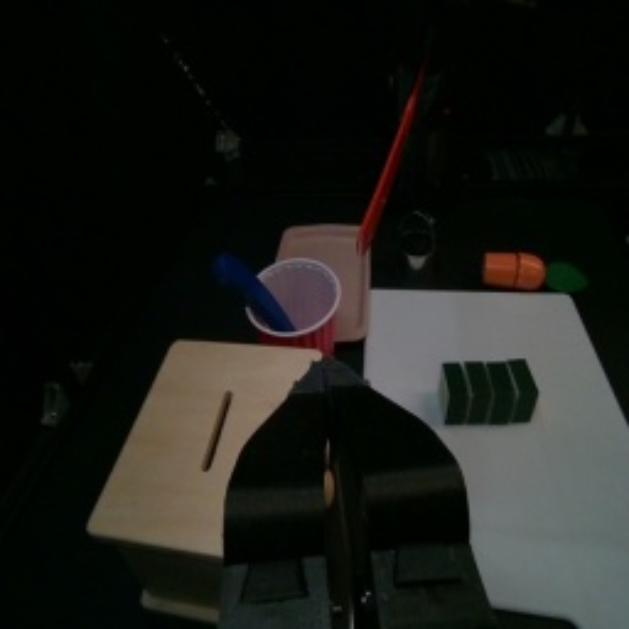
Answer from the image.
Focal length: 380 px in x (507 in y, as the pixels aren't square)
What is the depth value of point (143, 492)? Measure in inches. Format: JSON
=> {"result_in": 10}
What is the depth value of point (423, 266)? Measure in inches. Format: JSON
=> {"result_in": 23}
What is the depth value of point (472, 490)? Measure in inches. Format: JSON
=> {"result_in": 14}
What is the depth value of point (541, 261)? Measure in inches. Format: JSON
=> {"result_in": 22}
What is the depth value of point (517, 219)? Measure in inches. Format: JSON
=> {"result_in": 25}
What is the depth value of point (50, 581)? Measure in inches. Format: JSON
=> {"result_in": 14}
